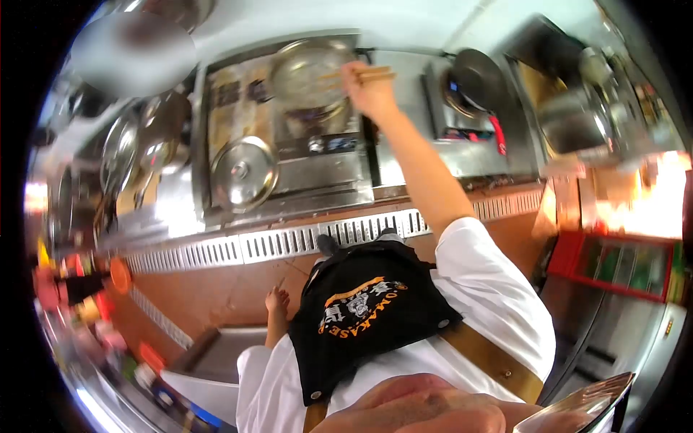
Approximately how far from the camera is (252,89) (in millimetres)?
572

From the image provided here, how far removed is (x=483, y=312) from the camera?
0.20m

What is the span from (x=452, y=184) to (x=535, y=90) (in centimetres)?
103.3

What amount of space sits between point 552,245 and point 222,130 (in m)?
2.88

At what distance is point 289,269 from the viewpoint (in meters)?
1.37

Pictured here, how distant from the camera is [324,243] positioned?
4.790 ft

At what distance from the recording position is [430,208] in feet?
1.33

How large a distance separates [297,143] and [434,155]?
60.7 cm

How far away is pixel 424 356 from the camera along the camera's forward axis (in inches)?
7.80

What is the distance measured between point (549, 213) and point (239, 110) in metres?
2.73

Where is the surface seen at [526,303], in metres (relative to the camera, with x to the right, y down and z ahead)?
(0.180, 0.092, 0.183)

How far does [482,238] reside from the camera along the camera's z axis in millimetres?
305

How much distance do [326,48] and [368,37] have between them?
1.719ft

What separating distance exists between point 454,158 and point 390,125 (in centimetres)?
71.1

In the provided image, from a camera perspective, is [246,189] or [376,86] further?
[246,189]

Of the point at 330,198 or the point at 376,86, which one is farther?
the point at 330,198

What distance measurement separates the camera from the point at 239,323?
53.22 inches

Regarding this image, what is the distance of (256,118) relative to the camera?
78.1cm

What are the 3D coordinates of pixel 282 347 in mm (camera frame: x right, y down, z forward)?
(-139, 216, 313)

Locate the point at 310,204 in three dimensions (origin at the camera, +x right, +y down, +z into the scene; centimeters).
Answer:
(-23.6, -6.9, 95.5)
